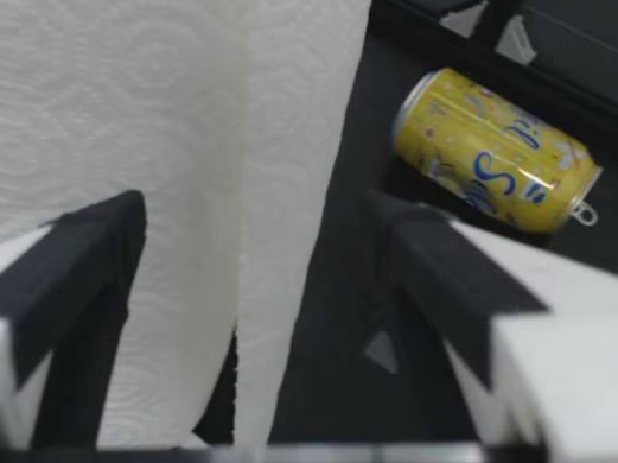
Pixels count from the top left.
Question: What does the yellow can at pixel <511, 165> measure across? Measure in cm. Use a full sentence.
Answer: The physical width of the yellow can at pixel <511, 165> comes out to 6.4 cm.

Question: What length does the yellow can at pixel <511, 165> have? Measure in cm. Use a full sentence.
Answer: The actual length of the yellow can at pixel <511, 165> is close to 14.0 cm.

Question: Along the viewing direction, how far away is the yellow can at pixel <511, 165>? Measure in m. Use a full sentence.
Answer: The depth of the yellow can at pixel <511, 165> is 0.448 m.

